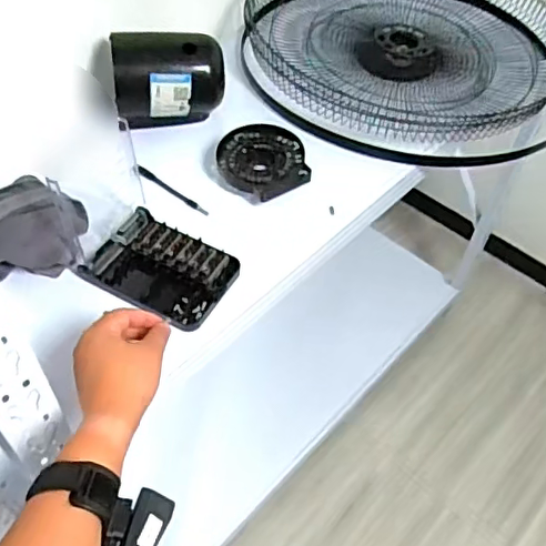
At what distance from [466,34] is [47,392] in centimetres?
87.0

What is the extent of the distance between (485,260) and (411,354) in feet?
1.388

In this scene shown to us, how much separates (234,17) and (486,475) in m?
1.187

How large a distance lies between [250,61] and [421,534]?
110.9 cm

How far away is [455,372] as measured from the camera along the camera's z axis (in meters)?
1.704

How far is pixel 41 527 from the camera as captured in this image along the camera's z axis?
397 mm

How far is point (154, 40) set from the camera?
81.9 cm

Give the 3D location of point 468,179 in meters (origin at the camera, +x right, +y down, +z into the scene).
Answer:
(0.467, -0.223, 1.509)

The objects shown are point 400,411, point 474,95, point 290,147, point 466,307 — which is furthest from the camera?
point 466,307

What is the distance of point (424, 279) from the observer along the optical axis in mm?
1750

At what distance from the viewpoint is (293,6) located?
103.1cm

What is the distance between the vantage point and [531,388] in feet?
5.505

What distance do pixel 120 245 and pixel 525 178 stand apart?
59.93 inches

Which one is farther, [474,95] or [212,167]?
[474,95]

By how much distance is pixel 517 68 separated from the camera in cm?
100.3

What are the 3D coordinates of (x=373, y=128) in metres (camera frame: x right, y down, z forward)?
(0.169, -0.243, 1.061)

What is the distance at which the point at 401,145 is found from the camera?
1.069 metres

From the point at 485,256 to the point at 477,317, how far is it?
21.7 cm

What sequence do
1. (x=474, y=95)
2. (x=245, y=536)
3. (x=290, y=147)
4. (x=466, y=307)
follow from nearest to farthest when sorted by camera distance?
(x=290, y=147) < (x=474, y=95) < (x=245, y=536) < (x=466, y=307)

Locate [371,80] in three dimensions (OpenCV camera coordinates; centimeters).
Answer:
(16.1, -31.6, 103.8)

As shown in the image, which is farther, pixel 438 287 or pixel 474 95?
pixel 438 287

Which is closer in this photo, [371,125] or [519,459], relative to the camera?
[371,125]

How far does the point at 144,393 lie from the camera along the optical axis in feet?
1.652
